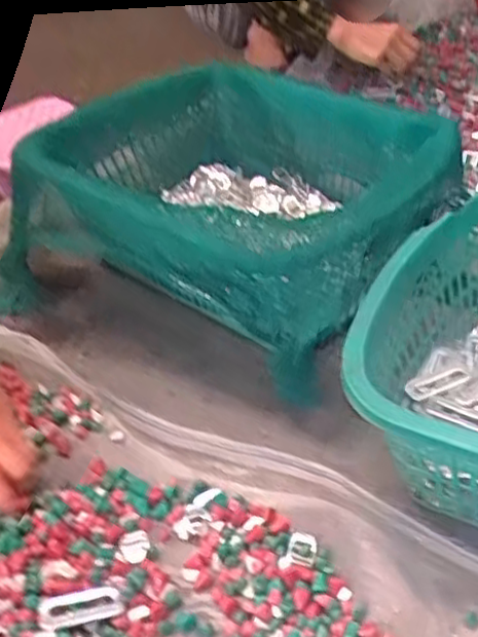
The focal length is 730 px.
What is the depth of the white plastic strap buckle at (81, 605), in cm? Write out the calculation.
Edges: (38, 617), (121, 599)
True size ~ 6.4 cm
Size in the image = sqrt((121 - 38)**2 + (617 - 599)**2) = 85 px
Depth = focal length * true size / size in the image = 730 * 6.4 / 85 = 55.0 cm
